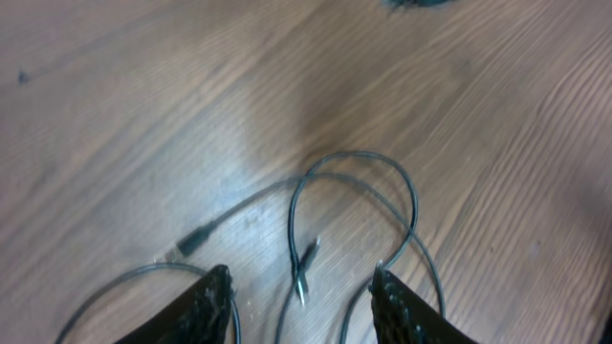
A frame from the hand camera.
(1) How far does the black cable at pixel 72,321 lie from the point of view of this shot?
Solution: 23.8 centimetres
